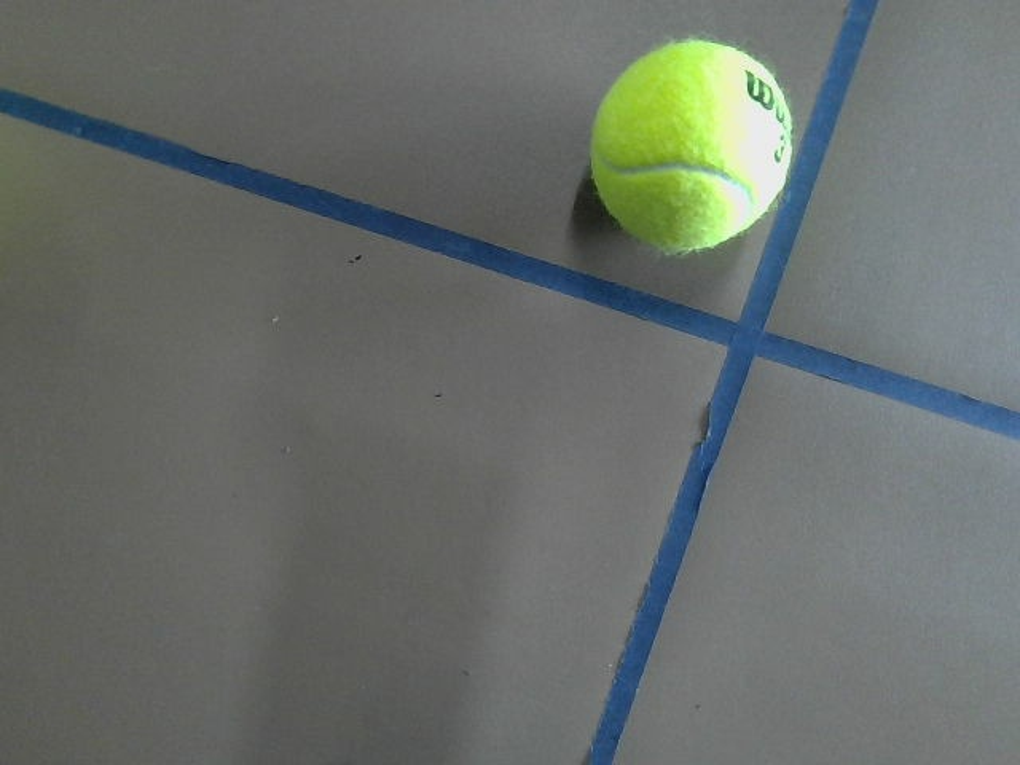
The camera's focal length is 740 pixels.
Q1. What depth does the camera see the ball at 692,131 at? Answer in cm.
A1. 22.9 cm

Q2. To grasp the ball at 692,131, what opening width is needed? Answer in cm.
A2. 6.5 cm

